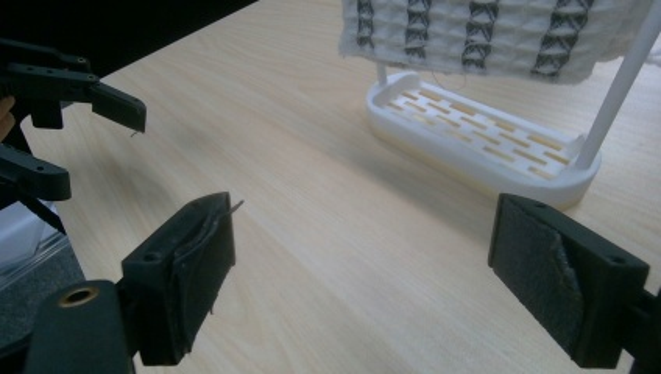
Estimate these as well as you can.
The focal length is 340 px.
Query: distance the surface at [526, 354] and the surface at [597, 106]
Result: approx. 8.0 in
Query: distance the surface at [435, 240] and the surface at [139, 165]
Result: approx. 10.6 in
Query: distance the surface at [206, 102] and the surface at [393, 19]
Result: approx. 9.7 in
Query: I'm checking: the surface at [526, 354] further than 4.8 in from the camera? Yes or no?
Result: yes
